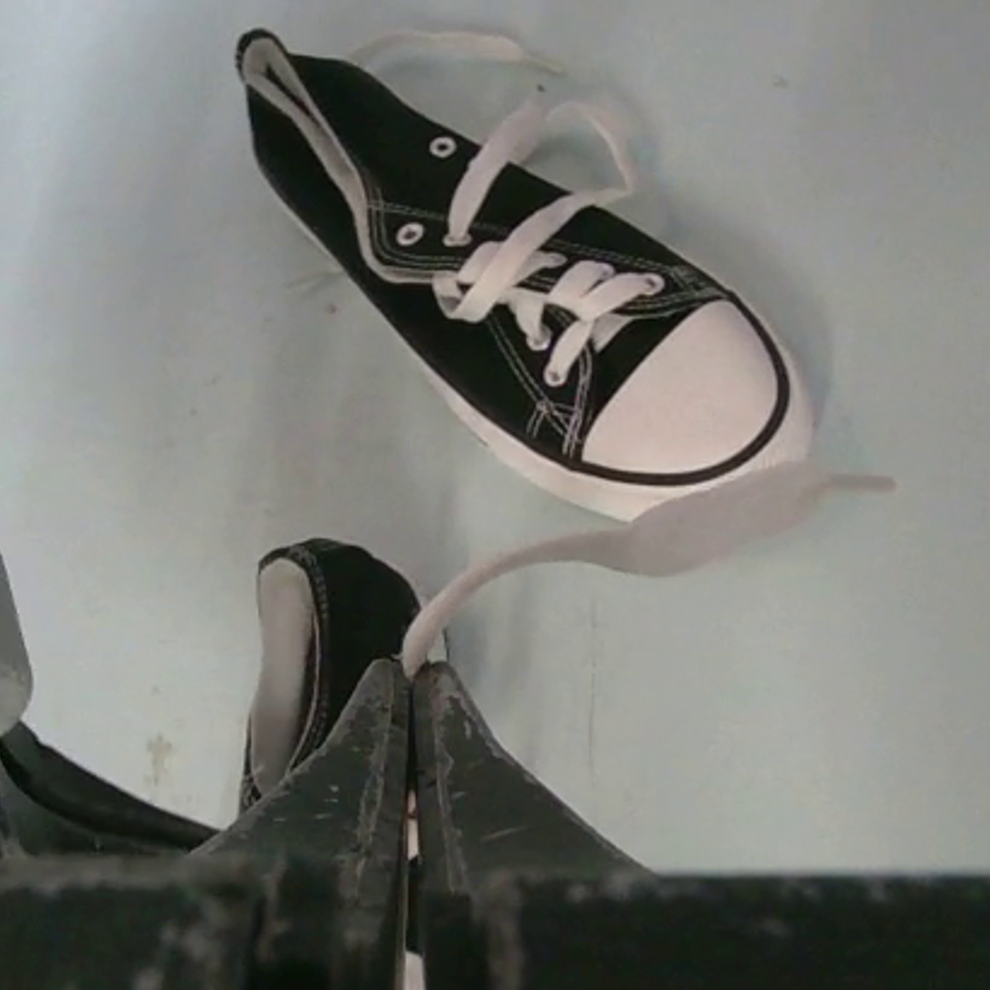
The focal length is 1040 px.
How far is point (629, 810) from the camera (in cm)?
33.8
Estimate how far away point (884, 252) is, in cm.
35.4
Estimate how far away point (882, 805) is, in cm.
31.4
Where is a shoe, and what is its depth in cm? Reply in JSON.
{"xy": [607, 363], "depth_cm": 33.7}
